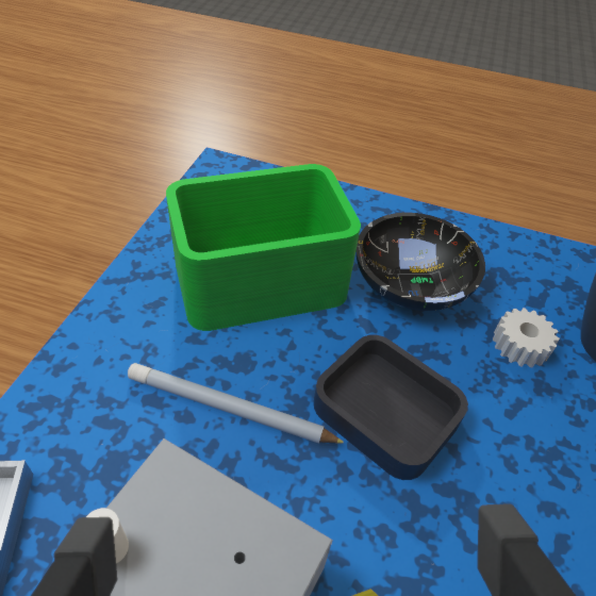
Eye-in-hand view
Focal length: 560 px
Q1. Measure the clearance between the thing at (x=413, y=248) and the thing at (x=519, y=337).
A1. approx. 2 centimetres

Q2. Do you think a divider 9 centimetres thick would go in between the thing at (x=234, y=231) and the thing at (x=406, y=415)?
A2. no

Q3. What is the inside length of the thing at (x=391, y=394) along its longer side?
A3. approx. 7 centimetres

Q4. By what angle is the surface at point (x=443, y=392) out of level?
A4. approx. 89 degrees

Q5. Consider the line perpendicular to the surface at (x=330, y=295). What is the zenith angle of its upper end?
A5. approx. 90 degrees

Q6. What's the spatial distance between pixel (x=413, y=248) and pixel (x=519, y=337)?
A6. approx. 10 centimetres

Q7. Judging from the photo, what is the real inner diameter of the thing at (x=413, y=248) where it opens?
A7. approx. 8 centimetres

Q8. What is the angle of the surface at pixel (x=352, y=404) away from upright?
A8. approx. 90 degrees

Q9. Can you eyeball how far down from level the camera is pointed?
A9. approx. 48 degrees

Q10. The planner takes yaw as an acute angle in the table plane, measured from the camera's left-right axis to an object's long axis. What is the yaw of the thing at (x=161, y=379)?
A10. approx. 19 degrees

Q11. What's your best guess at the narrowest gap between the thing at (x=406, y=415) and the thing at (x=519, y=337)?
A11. approx. 5 centimetres

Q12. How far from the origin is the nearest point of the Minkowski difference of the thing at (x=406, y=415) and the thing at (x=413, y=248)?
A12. approx. 3 centimetres

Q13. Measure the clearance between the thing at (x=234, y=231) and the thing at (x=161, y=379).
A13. approx. 4 centimetres

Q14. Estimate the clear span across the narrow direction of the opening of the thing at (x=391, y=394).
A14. approx. 5 centimetres

